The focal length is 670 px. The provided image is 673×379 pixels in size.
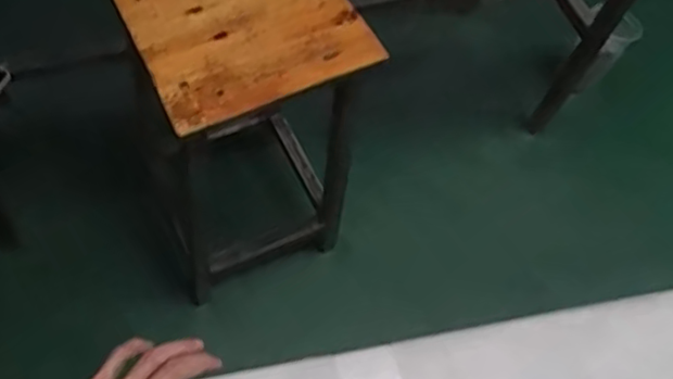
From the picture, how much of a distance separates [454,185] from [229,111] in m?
1.014

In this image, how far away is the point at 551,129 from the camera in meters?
1.648

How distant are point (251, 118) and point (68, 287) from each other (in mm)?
538

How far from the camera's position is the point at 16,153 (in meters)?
1.314

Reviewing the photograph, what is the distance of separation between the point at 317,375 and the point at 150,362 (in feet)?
0.406

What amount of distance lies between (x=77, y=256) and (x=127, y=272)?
11.2 cm

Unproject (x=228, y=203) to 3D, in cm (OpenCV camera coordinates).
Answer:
(-21.7, 2.8, 133.9)

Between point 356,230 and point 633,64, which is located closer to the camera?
point 633,64

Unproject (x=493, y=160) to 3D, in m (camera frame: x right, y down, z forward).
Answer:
(0.379, -0.073, 1.701)

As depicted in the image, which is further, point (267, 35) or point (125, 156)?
point (125, 156)

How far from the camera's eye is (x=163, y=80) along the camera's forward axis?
2.705ft

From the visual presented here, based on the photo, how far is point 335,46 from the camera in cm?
88.7

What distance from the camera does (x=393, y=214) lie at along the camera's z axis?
1765 mm

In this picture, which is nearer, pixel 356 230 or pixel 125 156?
pixel 125 156

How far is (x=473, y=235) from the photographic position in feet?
5.781

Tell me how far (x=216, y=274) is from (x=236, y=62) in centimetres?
55.7

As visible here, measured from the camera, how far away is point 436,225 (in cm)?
176.7

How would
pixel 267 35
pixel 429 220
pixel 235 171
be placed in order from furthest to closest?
pixel 429 220
pixel 235 171
pixel 267 35

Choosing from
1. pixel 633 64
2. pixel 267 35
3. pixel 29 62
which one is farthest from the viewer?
pixel 633 64

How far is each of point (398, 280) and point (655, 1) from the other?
86.1 centimetres

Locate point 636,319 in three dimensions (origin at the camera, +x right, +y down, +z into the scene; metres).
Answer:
(0.231, 0.100, 0.559)

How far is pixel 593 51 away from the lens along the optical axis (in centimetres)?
135.8

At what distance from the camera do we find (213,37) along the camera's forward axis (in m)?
0.862
